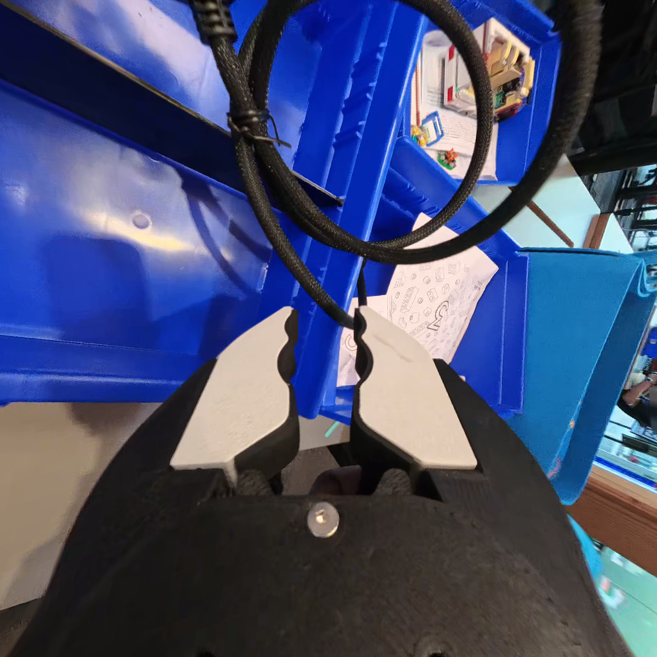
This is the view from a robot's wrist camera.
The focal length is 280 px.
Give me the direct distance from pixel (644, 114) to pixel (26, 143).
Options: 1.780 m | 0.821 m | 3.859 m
1.780 m

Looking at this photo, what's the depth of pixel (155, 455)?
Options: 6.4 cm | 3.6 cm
6.4 cm

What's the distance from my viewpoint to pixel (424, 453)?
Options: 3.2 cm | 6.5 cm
6.5 cm

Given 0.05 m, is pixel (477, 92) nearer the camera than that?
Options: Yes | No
No

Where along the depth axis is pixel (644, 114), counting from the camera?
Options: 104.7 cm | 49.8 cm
104.7 cm

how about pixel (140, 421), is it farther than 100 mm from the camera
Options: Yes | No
Yes

